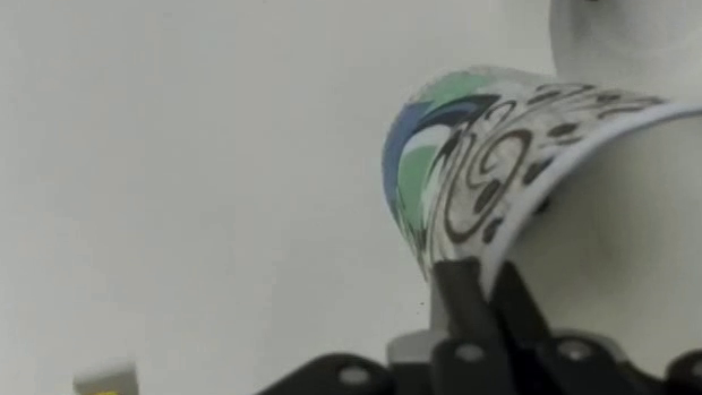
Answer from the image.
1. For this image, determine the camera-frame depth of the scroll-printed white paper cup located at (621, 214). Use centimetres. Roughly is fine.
~23 centimeters
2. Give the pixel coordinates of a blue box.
not in this picture
